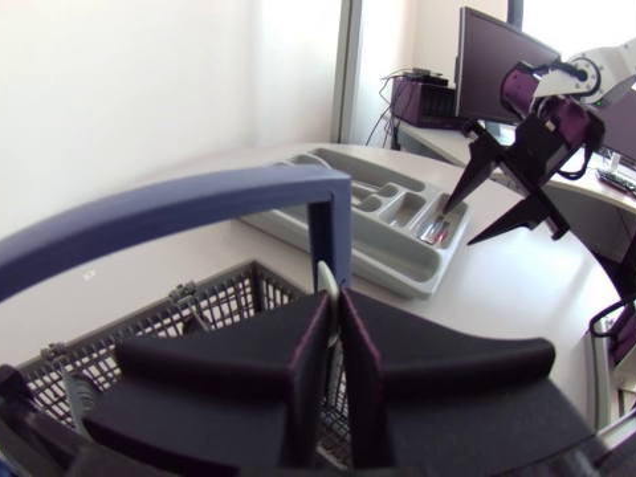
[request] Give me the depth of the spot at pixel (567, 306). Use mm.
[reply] It's about 312mm away.
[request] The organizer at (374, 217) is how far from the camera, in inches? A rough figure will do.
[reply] Its depth is about 16in.
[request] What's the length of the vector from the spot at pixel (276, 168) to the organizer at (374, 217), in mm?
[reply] ~324mm
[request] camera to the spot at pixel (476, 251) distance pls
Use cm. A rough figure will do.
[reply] Approximately 43cm.
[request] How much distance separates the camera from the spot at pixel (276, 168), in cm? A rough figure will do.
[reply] It's roughly 10cm from the lens.
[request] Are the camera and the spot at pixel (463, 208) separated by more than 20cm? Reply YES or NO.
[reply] YES
